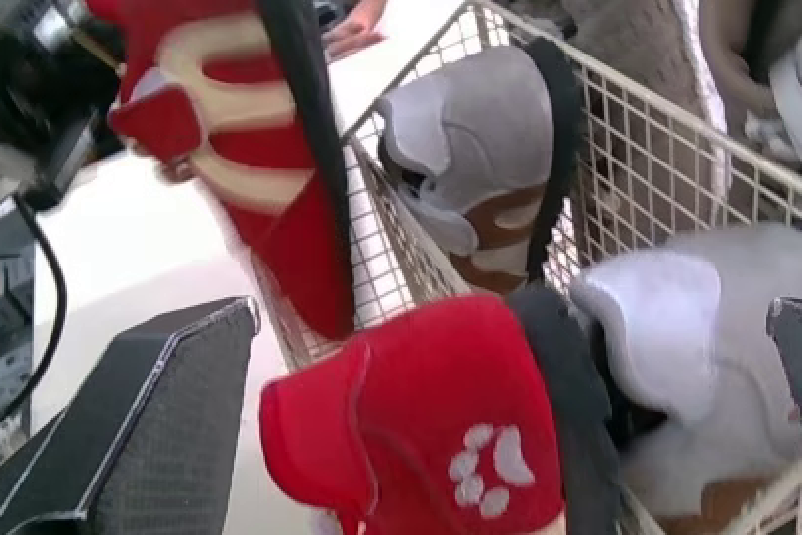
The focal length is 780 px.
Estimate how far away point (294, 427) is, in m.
0.15
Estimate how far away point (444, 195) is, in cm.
27.0
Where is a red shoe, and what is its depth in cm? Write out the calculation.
Pixel: (226, 84)
Opposite edges: (147, 149), (332, 111)
Apparent size = √((332 - 147)² + (149 - 111)²) = 189 px
True size ≈ 5.8 cm
Depth = focal length × true size / apparent size = 780 × 5.8 / 189 = 23.9 cm
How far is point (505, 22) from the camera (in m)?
0.31
